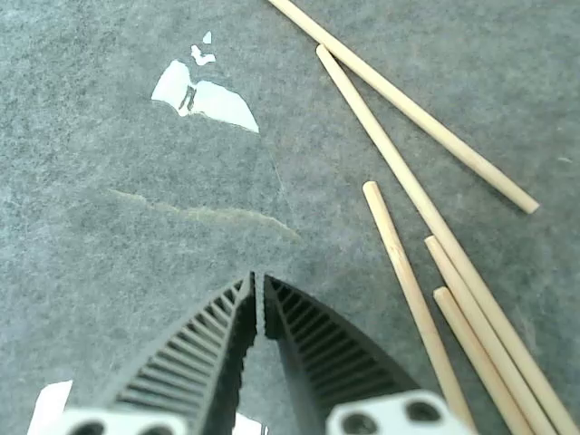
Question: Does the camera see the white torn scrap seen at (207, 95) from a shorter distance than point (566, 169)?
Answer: no

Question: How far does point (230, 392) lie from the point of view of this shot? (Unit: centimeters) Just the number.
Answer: 9.4

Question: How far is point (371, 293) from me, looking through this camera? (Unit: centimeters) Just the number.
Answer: 14.8

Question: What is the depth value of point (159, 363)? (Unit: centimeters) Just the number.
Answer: 9.0

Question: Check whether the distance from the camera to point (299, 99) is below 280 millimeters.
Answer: yes

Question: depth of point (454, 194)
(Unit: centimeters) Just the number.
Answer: 15.1

